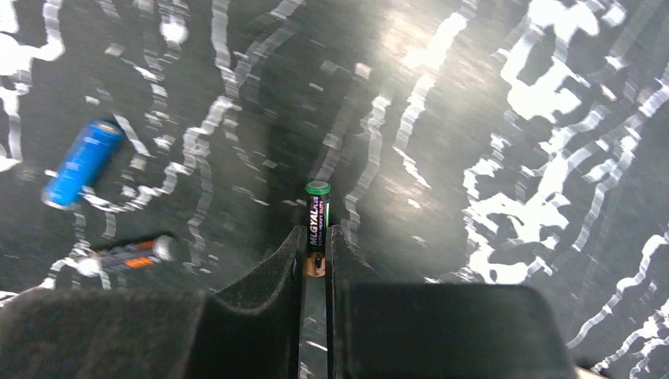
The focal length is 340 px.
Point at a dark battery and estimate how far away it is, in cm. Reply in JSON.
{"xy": [147, 253], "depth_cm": 14.7}
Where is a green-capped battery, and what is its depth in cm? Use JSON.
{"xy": [316, 187], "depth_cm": 13.9}
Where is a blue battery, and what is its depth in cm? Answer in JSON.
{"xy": [101, 136], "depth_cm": 12.9}
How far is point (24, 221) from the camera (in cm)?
15.2
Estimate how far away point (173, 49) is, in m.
0.123
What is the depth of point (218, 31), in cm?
12.1
